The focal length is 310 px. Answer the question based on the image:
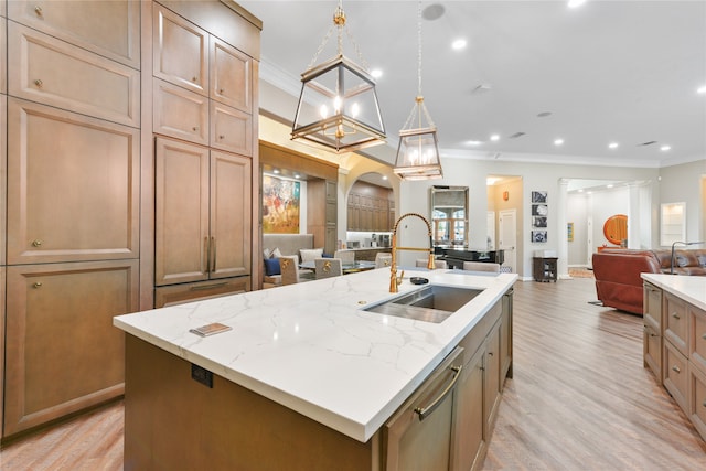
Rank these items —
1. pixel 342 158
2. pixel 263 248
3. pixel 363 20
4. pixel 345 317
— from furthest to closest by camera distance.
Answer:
1. pixel 342 158
2. pixel 263 248
3. pixel 363 20
4. pixel 345 317

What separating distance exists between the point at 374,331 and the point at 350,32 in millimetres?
3137

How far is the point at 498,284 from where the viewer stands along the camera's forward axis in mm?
2164

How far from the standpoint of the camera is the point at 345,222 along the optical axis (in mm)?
8273

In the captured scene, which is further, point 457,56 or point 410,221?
point 410,221

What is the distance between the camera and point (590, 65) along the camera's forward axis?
3.76 m

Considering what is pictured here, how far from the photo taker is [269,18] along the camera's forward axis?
9.62 ft

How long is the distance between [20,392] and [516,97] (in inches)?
237

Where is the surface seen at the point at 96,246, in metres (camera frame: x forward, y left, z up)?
(1.97, 1.64, -0.07)

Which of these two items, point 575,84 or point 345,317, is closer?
point 345,317

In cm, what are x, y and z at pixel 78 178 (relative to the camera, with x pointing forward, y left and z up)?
(190, 169, 35)

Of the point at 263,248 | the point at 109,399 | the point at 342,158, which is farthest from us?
the point at 342,158

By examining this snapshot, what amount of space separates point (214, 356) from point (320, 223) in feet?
21.3

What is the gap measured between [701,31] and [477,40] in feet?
7.21

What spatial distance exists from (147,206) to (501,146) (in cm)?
745

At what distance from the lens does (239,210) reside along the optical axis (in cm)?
277

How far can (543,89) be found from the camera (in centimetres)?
442

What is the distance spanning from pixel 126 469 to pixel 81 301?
1134 mm

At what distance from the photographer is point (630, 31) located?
312 cm

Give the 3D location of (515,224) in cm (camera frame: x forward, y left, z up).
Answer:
(849, -448, 30)

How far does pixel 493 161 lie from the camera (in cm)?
805

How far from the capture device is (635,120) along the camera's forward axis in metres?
5.57

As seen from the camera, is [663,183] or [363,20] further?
[663,183]
